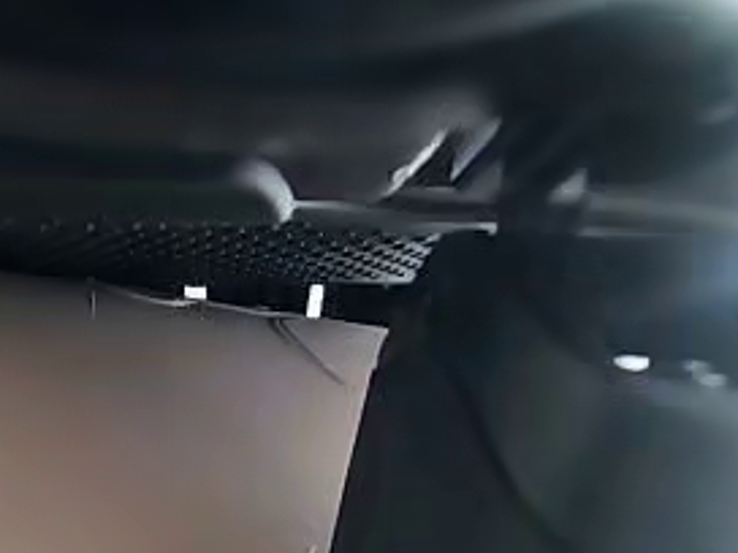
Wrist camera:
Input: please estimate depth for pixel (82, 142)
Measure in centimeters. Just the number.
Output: 6.2
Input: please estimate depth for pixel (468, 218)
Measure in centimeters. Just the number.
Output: 7.5
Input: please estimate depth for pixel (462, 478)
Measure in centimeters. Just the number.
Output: 6.8
